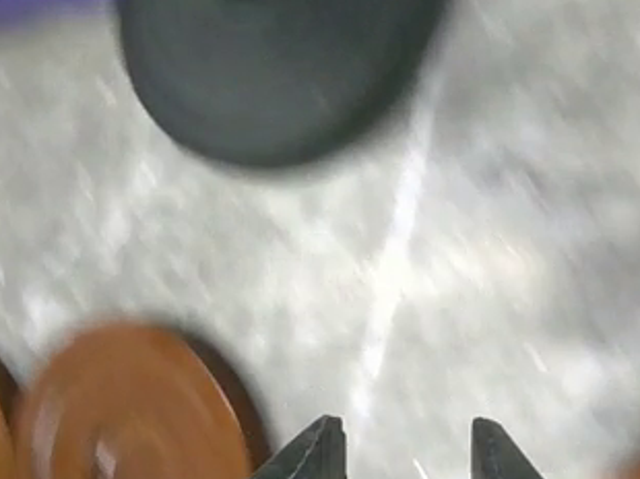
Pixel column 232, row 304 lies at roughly 26.9 centimeters from the camera.
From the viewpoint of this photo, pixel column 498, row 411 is 21.5 centimeters away.
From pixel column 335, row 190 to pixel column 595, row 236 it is 8.1 centimeters.
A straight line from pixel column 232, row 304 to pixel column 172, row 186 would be 4.7 centimeters long.
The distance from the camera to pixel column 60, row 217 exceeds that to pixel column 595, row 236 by 11.3 centimeters.
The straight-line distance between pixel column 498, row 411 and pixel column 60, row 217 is 18.3 centimeters.
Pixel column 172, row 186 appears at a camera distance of 28.6 centimeters.
